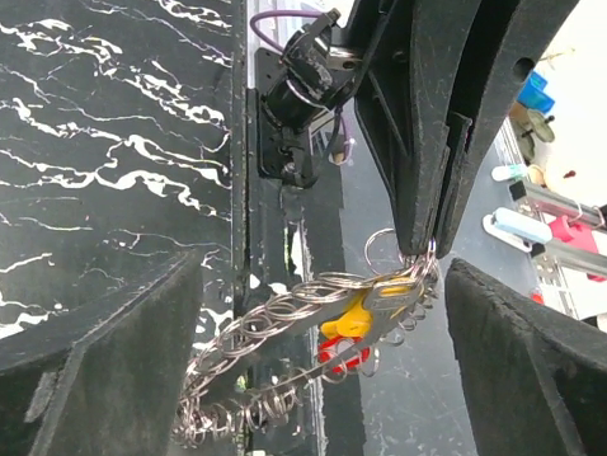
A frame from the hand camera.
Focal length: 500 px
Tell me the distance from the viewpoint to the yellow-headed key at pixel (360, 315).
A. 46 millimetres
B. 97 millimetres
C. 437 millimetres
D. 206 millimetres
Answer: D
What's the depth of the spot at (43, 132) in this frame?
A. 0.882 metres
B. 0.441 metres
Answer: B
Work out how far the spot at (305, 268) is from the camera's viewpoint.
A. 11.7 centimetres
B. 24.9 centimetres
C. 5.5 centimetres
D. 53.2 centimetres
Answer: D
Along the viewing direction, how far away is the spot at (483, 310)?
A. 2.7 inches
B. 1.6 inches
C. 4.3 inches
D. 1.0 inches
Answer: C
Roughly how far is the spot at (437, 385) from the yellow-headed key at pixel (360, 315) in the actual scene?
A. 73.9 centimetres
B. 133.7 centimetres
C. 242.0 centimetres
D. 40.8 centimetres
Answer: D
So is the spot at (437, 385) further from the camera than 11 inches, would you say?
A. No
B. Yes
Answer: B
